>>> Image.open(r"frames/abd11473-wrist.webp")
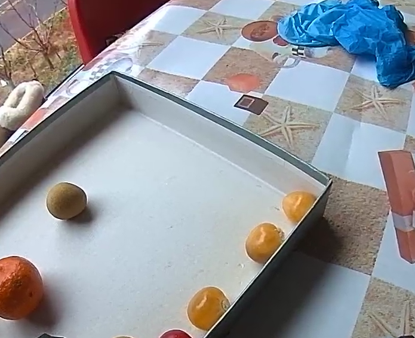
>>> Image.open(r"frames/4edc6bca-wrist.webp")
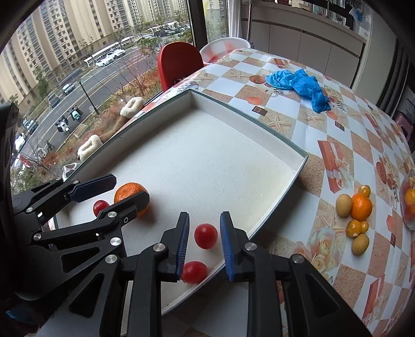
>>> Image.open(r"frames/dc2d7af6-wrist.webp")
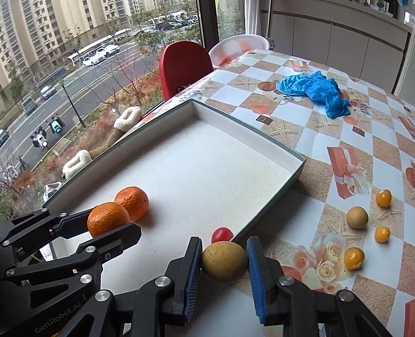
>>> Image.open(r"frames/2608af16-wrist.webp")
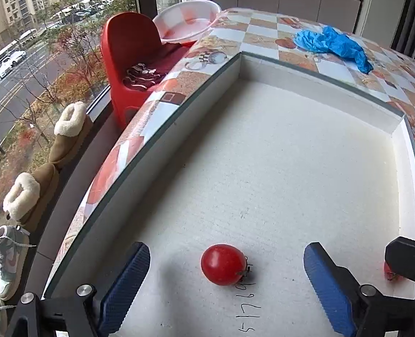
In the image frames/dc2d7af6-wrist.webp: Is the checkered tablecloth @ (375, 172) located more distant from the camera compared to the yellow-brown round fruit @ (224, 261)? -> yes
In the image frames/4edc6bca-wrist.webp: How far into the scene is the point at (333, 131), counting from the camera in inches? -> The camera is 8.4 inches from the point at (333, 131).
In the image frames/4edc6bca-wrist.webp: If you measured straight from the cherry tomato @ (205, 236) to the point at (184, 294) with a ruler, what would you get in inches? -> Looks like 2.2 inches.
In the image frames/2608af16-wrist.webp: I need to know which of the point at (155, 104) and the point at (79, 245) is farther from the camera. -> The point at (155, 104).
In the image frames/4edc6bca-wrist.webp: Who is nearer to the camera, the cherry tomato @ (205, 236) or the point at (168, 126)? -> It looks like the cherry tomato @ (205, 236) is nearer.
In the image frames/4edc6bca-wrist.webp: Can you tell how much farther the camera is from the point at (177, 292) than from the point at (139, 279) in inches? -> The point at (177, 292) is 2.9 inches farther back.
